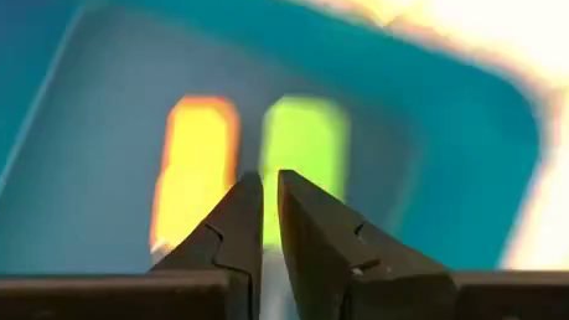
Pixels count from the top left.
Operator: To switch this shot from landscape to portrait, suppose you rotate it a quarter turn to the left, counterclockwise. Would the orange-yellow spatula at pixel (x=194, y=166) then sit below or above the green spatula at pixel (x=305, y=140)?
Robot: Below.
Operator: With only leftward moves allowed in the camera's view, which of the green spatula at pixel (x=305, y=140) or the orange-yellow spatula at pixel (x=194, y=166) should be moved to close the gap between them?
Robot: The green spatula.
